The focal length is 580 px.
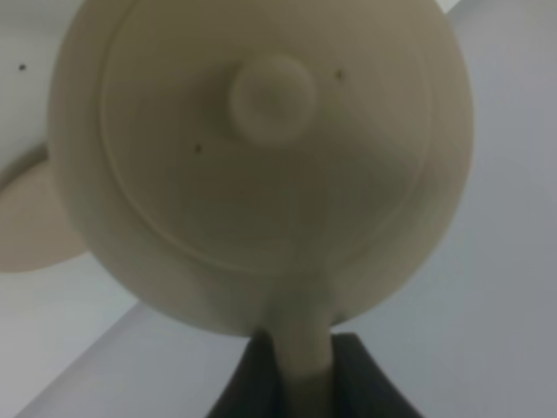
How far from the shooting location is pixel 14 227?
283mm

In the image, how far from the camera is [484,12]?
18.55 inches

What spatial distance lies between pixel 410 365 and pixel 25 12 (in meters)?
0.402

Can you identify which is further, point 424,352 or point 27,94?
point 424,352

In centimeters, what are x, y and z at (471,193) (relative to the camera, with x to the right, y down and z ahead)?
(15.4, -1.2, 47.1)

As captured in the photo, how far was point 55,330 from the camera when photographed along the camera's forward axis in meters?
0.434

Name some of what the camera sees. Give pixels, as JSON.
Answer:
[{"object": "teapot", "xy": [260, 155]}]

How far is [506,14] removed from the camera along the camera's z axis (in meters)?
0.465

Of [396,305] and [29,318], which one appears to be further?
[396,305]

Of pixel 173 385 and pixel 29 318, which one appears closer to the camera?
pixel 29 318

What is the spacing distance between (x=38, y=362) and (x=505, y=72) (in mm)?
436

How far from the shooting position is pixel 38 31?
0.192m

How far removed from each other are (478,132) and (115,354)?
38.0cm

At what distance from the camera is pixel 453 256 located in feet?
1.558

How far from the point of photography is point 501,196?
46.1 centimetres

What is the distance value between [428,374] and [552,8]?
301 mm

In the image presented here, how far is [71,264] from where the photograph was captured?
1.157ft

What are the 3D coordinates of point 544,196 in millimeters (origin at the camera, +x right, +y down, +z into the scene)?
(202, -9, 448)
